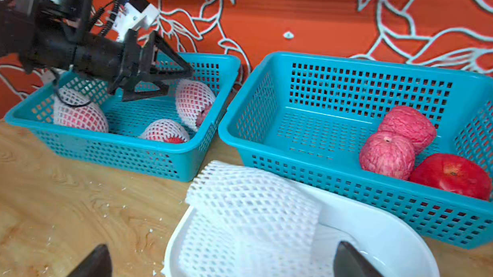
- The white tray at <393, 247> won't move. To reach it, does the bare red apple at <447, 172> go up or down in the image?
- Down
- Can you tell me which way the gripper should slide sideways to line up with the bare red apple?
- Right
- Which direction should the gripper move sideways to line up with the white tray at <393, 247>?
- Right
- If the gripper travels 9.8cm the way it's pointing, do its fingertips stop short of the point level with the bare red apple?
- Yes
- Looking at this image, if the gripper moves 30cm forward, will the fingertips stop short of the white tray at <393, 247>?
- No
